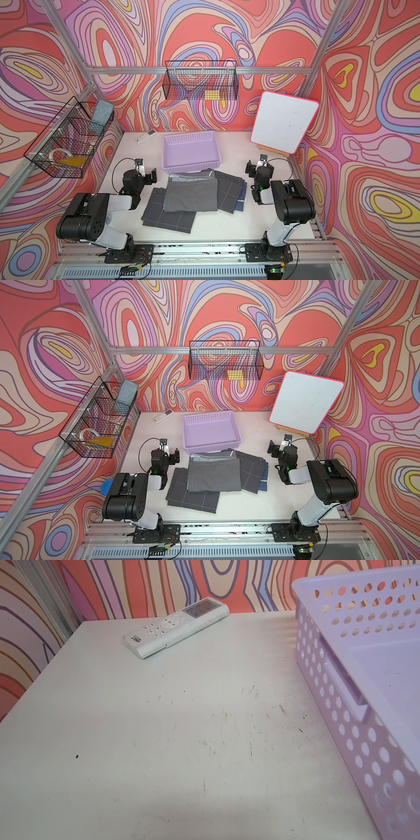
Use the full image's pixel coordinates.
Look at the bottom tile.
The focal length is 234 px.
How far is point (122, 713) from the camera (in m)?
0.256
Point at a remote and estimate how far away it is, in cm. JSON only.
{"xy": [175, 625], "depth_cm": 33.3}
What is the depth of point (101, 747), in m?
0.227
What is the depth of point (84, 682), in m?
0.293
